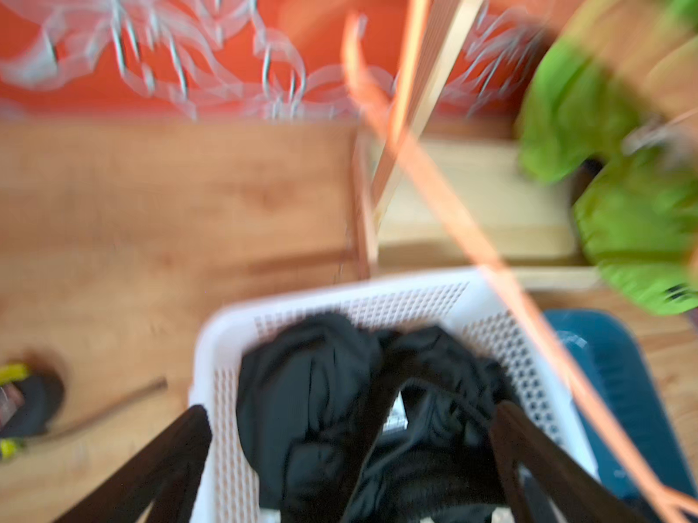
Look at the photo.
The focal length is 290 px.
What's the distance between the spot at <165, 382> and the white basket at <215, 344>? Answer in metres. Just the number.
0.131
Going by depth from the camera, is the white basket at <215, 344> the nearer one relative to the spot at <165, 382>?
Yes
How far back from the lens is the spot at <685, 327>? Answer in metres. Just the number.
0.501
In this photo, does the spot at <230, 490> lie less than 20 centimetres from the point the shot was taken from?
No
